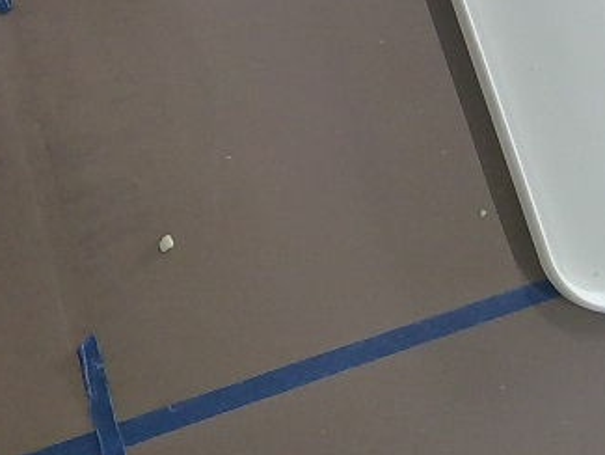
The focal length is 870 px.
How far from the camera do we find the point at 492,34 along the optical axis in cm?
41.6

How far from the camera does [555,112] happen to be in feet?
1.380

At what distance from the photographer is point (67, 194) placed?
0.351m

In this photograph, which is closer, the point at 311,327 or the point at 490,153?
the point at 311,327

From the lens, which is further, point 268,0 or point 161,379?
point 268,0

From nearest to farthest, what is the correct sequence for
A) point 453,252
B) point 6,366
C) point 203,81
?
point 6,366 → point 203,81 → point 453,252

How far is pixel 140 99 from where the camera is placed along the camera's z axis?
0.363 meters

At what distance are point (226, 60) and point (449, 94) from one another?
0.355 ft

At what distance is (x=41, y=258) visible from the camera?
34.6cm

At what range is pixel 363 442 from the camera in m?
0.376

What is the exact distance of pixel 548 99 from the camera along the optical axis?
42.1 centimetres

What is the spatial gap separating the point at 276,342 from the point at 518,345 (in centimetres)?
11.4

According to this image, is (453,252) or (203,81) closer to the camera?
(203,81)

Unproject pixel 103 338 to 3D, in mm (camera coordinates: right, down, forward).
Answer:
(-79, 44, 349)

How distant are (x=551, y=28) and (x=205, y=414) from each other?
24.9 centimetres

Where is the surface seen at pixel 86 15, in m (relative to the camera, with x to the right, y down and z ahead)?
(-0.091, -0.089, 0.361)

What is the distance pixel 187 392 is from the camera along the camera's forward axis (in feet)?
1.170

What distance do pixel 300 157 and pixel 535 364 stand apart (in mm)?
144

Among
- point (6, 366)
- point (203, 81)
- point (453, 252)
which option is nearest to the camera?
point (6, 366)

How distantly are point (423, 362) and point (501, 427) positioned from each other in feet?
0.154

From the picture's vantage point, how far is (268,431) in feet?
1.196

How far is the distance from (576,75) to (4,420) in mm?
304

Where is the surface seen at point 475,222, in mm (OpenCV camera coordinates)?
(80, -2, 403)
